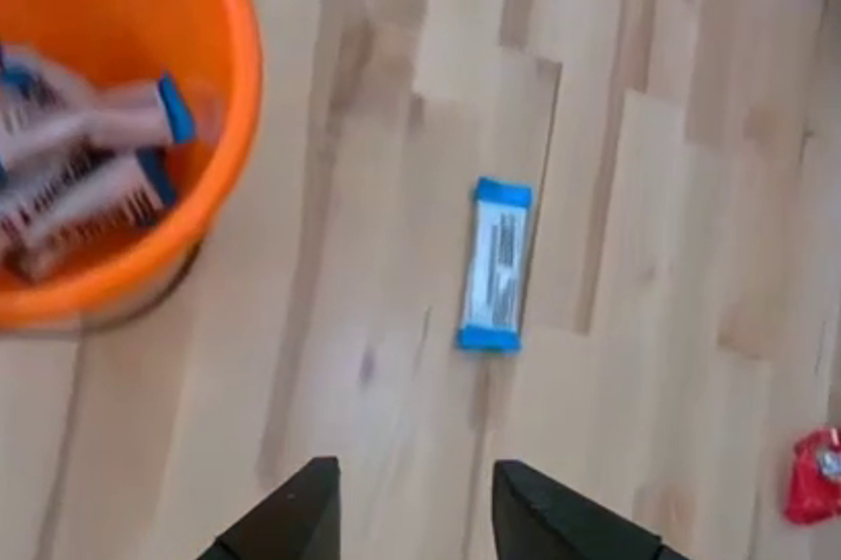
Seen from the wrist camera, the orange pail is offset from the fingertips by 15.5 cm to the left.
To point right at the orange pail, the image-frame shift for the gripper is up.
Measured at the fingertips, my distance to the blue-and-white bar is 27.4 cm.
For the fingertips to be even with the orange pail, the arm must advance 18.3 cm.
